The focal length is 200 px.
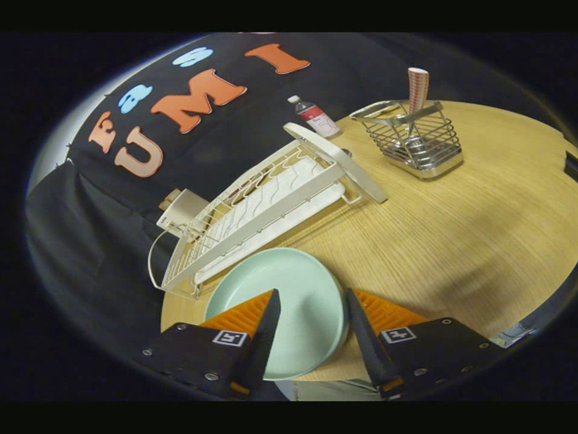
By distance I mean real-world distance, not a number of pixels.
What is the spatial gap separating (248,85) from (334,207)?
64.9cm

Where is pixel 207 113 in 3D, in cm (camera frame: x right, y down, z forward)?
(-32.0, -45.4, 61.1)

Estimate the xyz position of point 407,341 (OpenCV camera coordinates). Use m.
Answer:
(0.048, 0.059, 0.054)

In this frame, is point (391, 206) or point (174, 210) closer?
point (391, 206)

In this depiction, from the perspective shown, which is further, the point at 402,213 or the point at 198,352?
the point at 402,213

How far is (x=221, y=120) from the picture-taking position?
2.089 ft

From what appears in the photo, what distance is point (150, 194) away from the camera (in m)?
0.81

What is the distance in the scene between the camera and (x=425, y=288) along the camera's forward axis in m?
0.11

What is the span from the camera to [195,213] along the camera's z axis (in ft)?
2.03

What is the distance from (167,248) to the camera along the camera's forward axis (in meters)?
0.90

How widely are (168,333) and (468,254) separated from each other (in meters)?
0.20

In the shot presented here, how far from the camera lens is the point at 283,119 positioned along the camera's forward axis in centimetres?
64.8

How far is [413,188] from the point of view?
0.18 metres

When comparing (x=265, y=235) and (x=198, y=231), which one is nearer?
(x=265, y=235)

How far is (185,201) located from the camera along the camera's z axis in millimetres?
611

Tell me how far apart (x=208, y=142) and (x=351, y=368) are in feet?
2.75

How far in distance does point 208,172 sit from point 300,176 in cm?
57.7

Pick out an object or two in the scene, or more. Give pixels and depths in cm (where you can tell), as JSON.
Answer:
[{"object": "spoon", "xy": [417, 88]}, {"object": "pale green plate", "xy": [299, 313]}, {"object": "small clear bottle", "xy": [316, 117]}, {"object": "wooden table", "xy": [455, 229], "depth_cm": 12.0}, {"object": "metal wire basket", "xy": [425, 144]}, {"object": "white wire dish rack", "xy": [263, 211]}]
